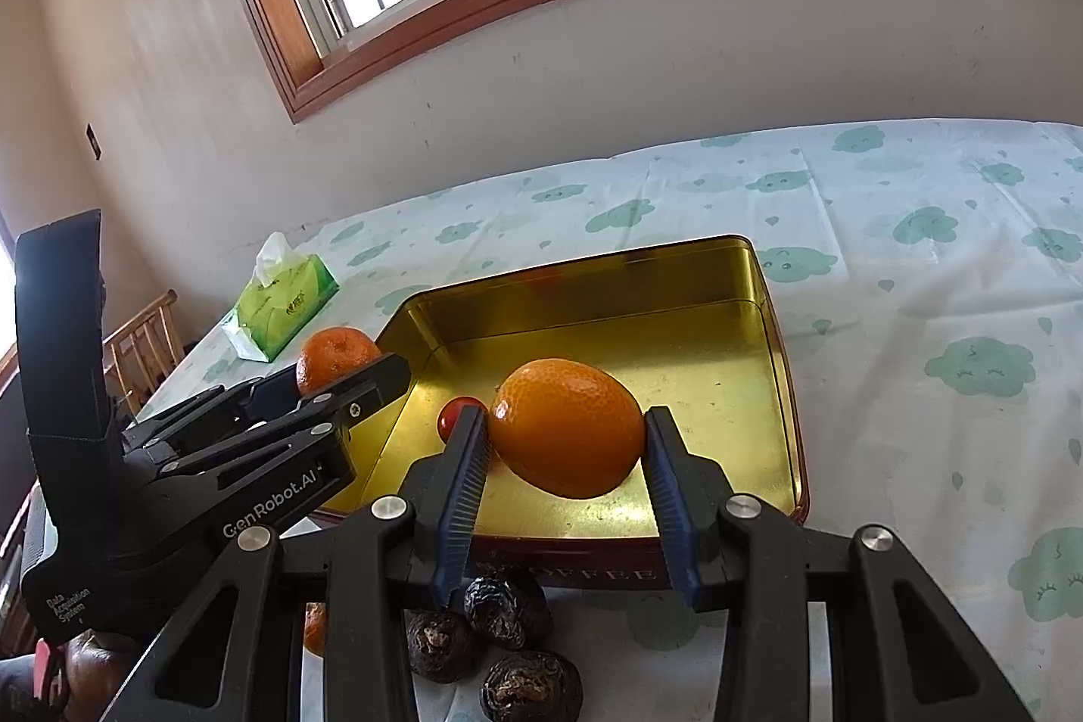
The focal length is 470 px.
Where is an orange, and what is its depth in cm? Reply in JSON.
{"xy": [564, 426], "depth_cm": 10.5}
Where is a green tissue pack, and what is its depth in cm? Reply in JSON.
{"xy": [291, 286], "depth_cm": 46.7}
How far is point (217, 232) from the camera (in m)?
1.28
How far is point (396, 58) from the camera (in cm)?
69.0
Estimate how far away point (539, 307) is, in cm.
31.2
